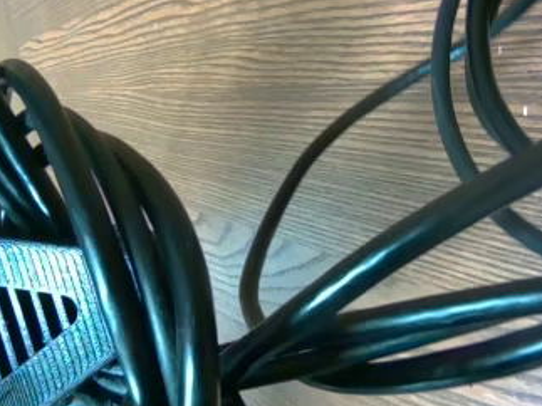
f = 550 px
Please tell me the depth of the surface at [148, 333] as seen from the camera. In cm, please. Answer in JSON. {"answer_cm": 7.7}
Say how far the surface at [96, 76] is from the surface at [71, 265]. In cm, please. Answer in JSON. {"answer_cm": 45.6}
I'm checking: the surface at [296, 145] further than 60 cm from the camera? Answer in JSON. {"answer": false}
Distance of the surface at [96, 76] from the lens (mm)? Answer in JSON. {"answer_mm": 511}
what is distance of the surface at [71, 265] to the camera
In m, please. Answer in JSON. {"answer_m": 0.095}
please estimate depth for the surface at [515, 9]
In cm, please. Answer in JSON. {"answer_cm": 19.4}
